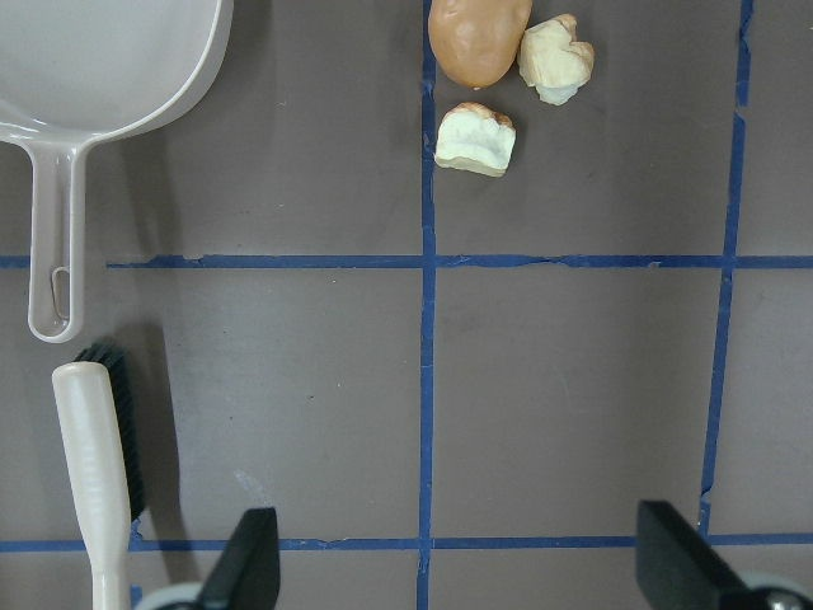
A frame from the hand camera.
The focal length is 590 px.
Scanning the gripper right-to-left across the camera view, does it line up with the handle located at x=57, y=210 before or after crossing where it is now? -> after
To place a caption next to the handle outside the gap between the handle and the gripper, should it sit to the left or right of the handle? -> left
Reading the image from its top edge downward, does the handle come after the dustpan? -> yes
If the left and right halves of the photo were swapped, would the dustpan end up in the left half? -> no
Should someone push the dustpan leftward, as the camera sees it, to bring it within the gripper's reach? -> no
